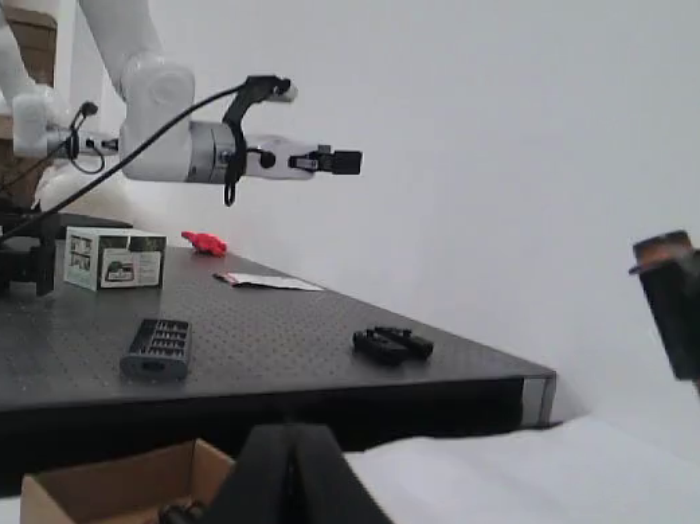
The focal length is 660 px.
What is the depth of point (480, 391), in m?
0.846
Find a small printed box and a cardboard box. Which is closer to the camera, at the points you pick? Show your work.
Small printed box: pixel (105, 258), depth ≈ 107.2 cm
Cardboard box: pixel (85, 513), depth ≈ 49.1 cm
Depths: 49.1 < 107.2
Closer to the camera: cardboard box
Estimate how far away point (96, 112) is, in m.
1.600
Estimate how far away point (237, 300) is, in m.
1.132
